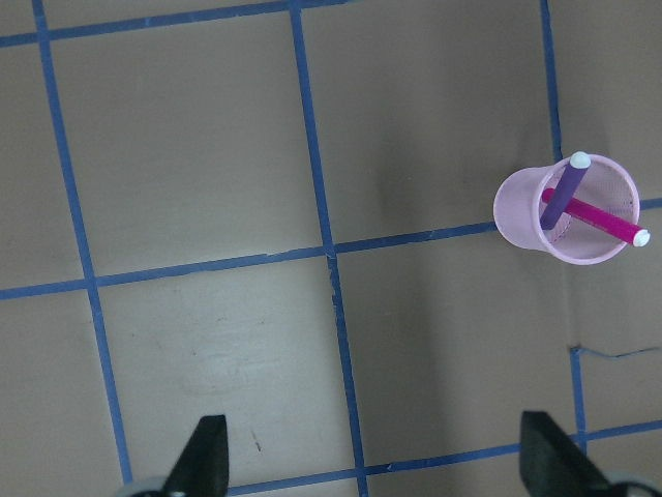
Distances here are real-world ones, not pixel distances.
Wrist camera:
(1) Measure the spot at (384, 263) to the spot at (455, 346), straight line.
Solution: 11.6 cm
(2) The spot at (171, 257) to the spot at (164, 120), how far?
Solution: 13.3 cm
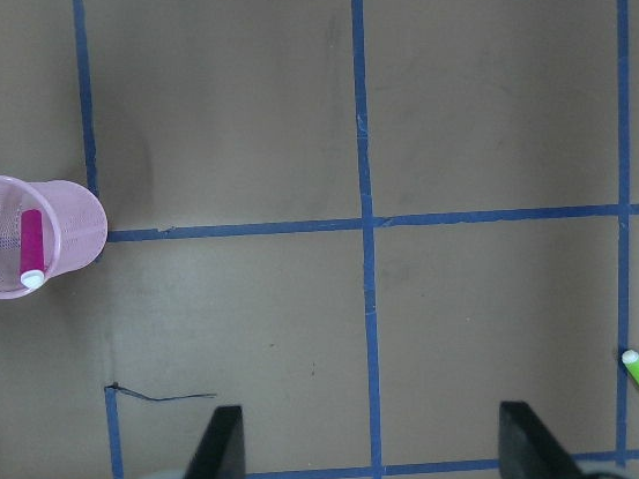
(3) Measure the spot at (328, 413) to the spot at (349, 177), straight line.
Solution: 22.4 cm
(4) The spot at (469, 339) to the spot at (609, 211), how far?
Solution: 17.5 cm
